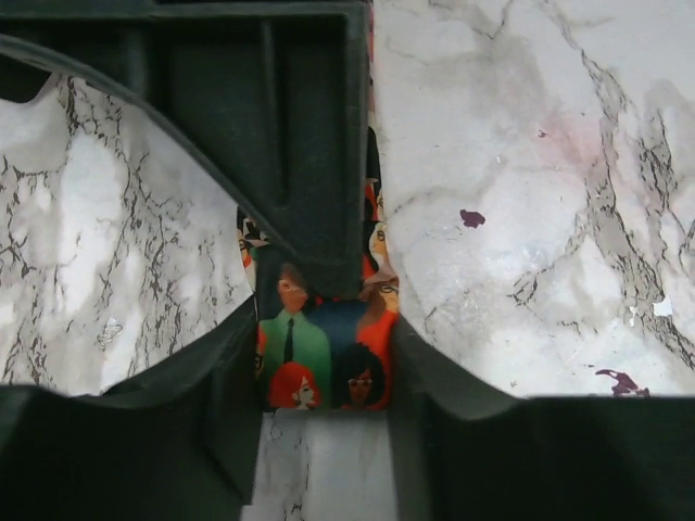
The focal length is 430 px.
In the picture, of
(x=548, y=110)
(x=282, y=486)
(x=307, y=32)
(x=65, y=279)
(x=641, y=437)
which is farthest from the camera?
(x=548, y=110)

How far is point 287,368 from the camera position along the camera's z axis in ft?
0.368

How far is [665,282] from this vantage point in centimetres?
15.8

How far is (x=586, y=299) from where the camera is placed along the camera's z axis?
0.156m

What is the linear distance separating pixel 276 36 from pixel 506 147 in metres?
0.106

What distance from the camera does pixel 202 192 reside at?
16.8 cm

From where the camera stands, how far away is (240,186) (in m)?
0.123

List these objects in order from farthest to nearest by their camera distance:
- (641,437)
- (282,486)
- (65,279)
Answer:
1. (65,279)
2. (282,486)
3. (641,437)

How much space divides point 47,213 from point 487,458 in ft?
0.609

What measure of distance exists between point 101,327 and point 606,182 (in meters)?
0.202

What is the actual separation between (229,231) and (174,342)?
0.149 feet

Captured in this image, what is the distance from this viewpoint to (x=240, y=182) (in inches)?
4.86

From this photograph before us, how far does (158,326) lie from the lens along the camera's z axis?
15.4 cm

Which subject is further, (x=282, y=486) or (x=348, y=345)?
(x=282, y=486)

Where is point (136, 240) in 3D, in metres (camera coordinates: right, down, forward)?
(-0.083, -0.010, 0.163)

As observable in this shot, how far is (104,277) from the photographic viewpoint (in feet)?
0.521

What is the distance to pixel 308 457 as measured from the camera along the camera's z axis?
14.1cm

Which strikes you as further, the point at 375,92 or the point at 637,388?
the point at 375,92

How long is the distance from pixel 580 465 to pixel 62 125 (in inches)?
8.45

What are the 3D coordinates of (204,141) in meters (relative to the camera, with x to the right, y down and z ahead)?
(-0.042, -0.036, 0.122)

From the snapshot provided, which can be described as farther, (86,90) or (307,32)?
(86,90)

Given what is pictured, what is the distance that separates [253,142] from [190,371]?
0.227 feet

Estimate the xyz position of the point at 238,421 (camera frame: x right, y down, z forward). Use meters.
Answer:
(-0.025, 0.034, 0.093)
